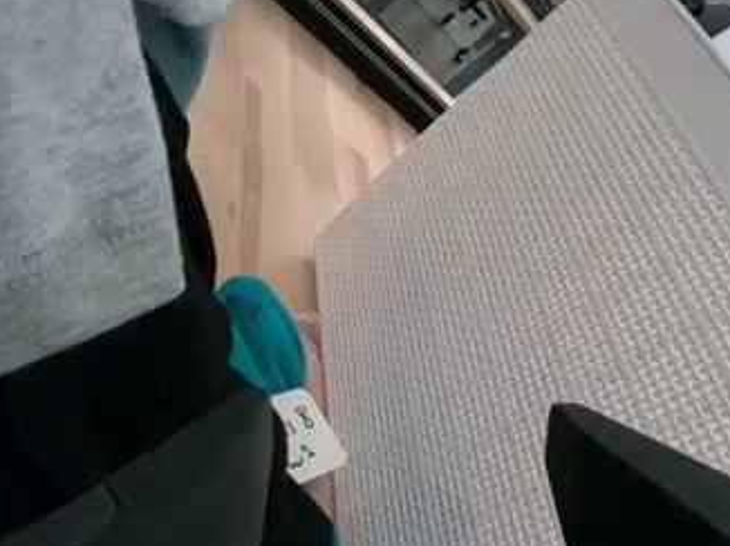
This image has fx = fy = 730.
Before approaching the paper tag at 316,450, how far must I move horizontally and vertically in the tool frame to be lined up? left 16 mm; down 84 mm
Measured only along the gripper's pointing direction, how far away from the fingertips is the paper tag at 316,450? 140 mm
